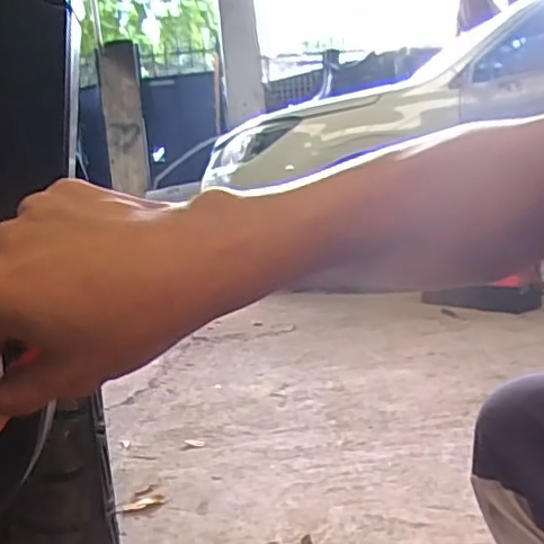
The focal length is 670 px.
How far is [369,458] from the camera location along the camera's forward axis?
4.681 ft

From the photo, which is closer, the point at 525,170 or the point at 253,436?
the point at 525,170

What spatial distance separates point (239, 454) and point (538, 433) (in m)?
1.119

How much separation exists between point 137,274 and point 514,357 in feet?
6.562

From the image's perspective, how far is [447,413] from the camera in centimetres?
171.9

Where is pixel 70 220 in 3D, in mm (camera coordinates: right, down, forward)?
(-87, -22, 281)

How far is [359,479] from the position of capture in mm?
1329

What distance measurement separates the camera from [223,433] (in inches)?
64.22

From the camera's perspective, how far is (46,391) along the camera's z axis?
0.286 meters

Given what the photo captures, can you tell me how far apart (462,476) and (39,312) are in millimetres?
1197

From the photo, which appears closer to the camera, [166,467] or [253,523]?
[253,523]

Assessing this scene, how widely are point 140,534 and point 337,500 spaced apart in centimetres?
36.8

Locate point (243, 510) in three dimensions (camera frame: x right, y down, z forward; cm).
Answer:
(-5.3, 44.5, 122.8)

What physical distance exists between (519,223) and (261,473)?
1.130 meters

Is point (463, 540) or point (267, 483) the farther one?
point (267, 483)

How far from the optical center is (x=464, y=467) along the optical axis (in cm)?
135.1

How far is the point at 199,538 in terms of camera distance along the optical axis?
1.130 meters

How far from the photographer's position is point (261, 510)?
4.024 feet

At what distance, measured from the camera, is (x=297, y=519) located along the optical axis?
1172 millimetres

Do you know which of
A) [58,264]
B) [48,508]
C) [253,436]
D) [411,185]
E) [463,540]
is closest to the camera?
[58,264]

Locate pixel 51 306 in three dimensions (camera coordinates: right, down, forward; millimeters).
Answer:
(-89, 14, 262)

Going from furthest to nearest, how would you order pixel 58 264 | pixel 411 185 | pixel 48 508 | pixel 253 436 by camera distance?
pixel 253 436, pixel 48 508, pixel 411 185, pixel 58 264

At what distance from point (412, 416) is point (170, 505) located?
70.0cm
